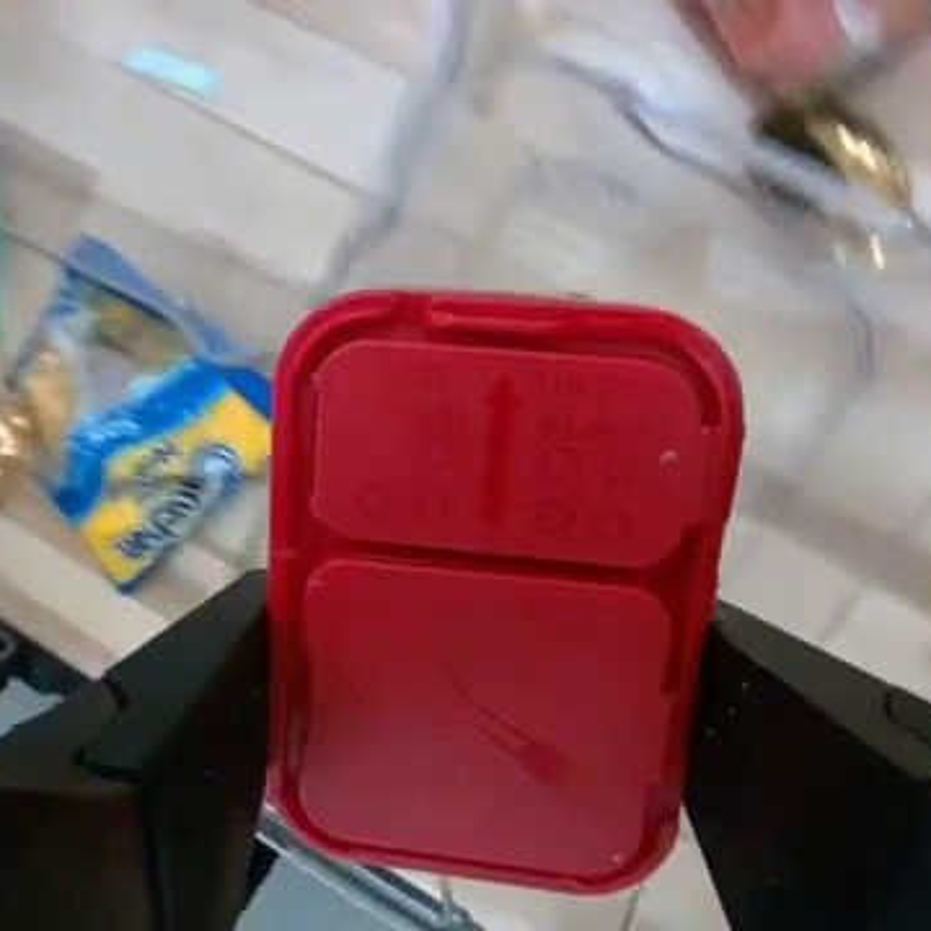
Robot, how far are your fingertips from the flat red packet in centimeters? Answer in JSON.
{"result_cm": 2.2}
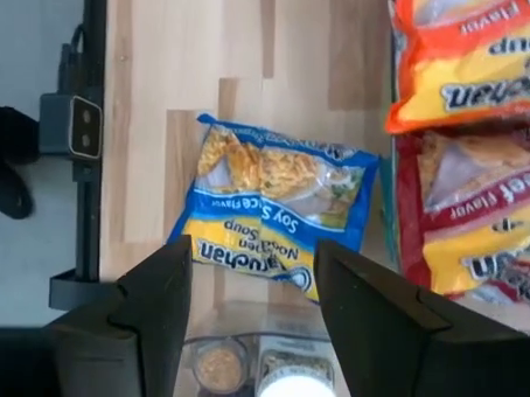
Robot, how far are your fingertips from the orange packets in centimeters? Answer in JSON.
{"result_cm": 15.6}
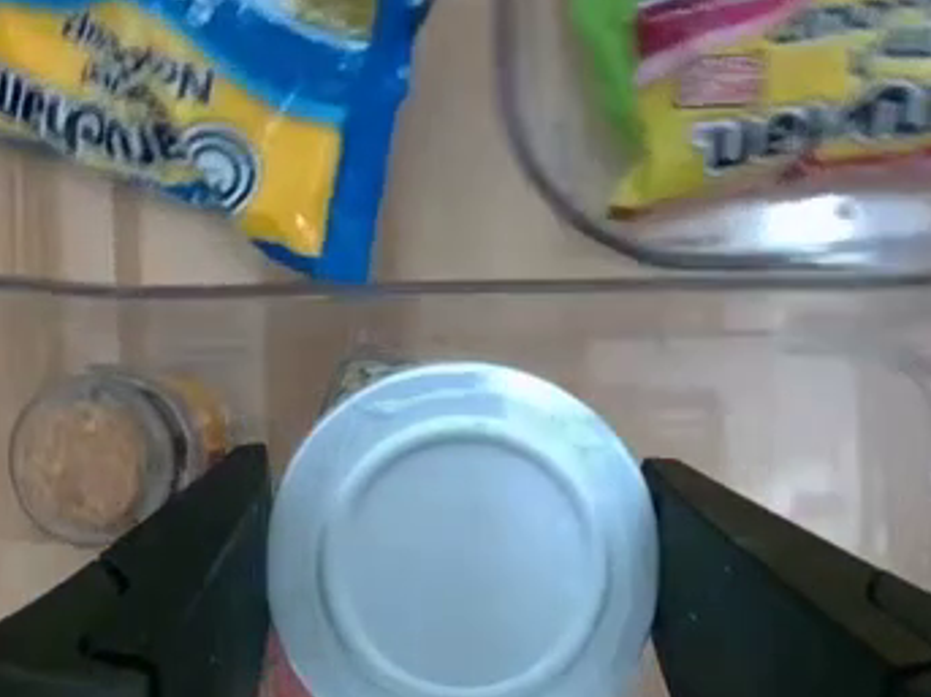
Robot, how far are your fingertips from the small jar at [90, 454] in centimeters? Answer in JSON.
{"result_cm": 11.3}
